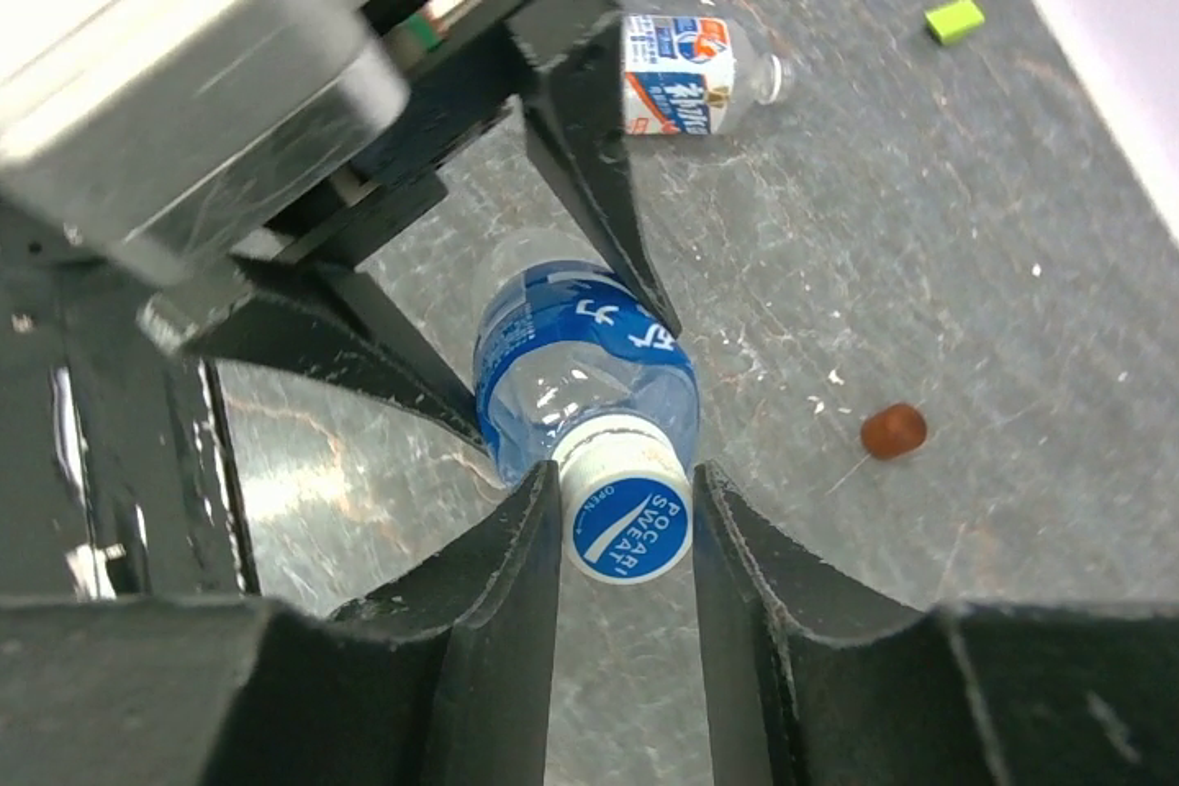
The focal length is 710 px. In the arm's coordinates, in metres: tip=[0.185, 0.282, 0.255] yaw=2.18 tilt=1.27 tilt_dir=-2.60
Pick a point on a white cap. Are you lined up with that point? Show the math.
White cap: at (626, 487)
Spot straight below the gripper: (627, 474)
Error right in the picture ≈ -0.002 m
Error up in the picture ≈ -0.005 m
Picture right, in the arm's axes = (cos(yaw), sin(yaw)) = (cos(2.18), sin(2.18)) = (-0.572, 0.820)
Picture up, in the arm's axes = (-sin(yaw), cos(yaw)) = (-0.820, -0.572)
Move = error right × picture right + error up × picture up = -0.002 × (-0.572, 0.820) + (-0.005) × (-0.820, -0.572) = (0.005, 0.001) m
Goal = tip + move = (0.185, 0.282) + (0.005, 0.001) = (0.190, 0.283) m
Distance to move = √(0.005² + 0.001²) = 0.005 m
Lined up (within 0.02 m)? 0.005 < 0.02, so yes
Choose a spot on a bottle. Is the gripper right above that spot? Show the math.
Bottle: at (601, 388)
Spot straight below the gripper: (627, 474)
Error right in the picture ≈ -0.003 m
Error up in the picture ≈ 0.028 m
Picture right, in the arm's axes = (cos(yaw), sin(yaw)) = (cos(2.18), sin(2.18)) = (-0.572, 0.820)
Picture up, in the arm's axes = (-sin(yaw), cos(yaw)) = (-0.820, -0.572)
Move = error right × picture right + error up × picture up = -0.003 × (-0.572, 0.820) + 0.028 × (-0.820, -0.572) = (-0.021, -0.018) m
Goal = tip + move = (0.185, 0.282) + (-0.021, -0.018) = (0.164, 0.264) m
Distance to move = √((-0.021)² + (-0.018)²) = 0.028 m
Lined up (within 0.02 m)? 0.028 ≥ 0.02, so no
